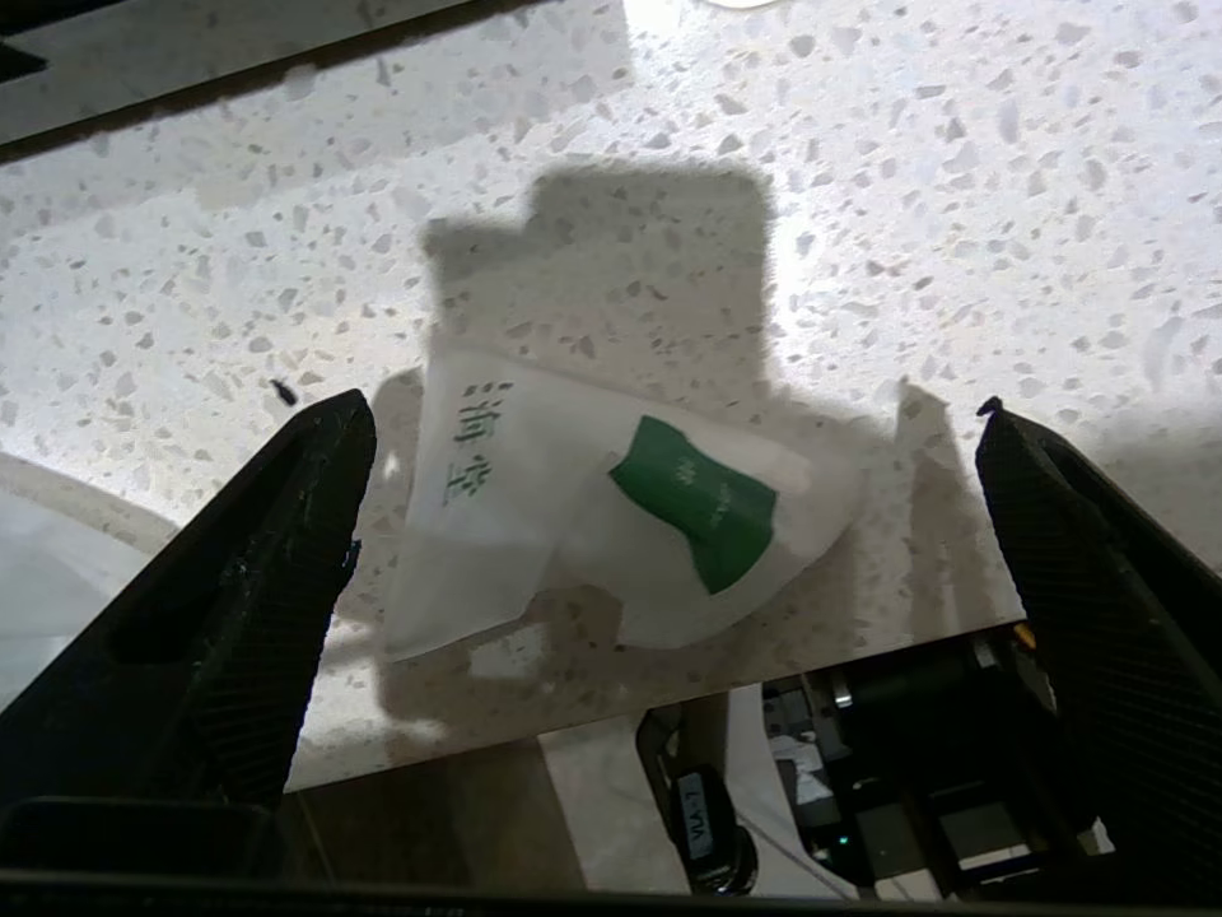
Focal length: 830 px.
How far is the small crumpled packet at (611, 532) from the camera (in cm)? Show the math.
Real size ≈ 6.7 cm
Opposite edges: (410, 498), (808, 566)
Size in the image = √((808 - 410)² + (566 - 498)²) = 404 px
Distance = focal length · real size / size in the image = 830 · 6.7 / 404 = 13.8 cm
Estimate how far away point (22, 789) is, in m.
0.066
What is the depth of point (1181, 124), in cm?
15.0
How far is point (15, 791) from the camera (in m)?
0.065
